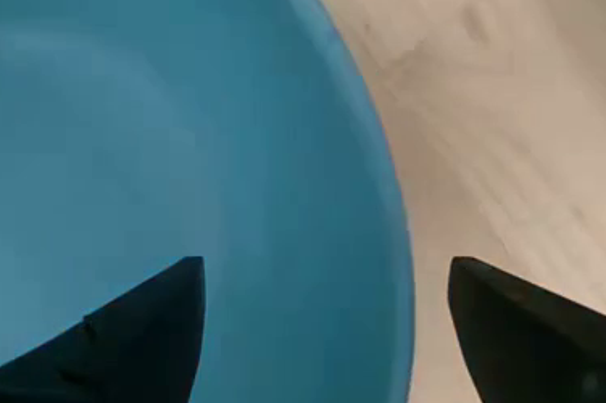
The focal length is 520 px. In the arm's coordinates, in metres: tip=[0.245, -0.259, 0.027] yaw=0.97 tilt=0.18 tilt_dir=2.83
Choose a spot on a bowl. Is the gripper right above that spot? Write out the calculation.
Bowl: pixel (0, 107)
Going straight down, the gripper lands at: (321, 237)
Offset right in the picture ≈ -0.082 m
Offset up in the picture ≈ 0.035 m
Picture right, in the arm's axes = (cos(yaw), sin(yaw)) = (cos(0.97), sin(0.97)) = (0.565, 0.825)
Picture up, in the arm's axes = (-sin(yaw), cos(yaw)) = (-0.825, 0.565)
Move = offset right · picture right + offset up · picture up = -0.082 · (0.565, 0.825) + 0.035 · (-0.825, 0.565) = (-0.075, -0.048) m
Goal = tip + move = (0.245, -0.259) + (-0.075, -0.048) = (0.170, -0.307) m
Length of the move = √((-0.075)² + (-0.048)²) = 0.089 m
Lined up (within 0.02 m)? 0.089 ≥ 0.02, so no
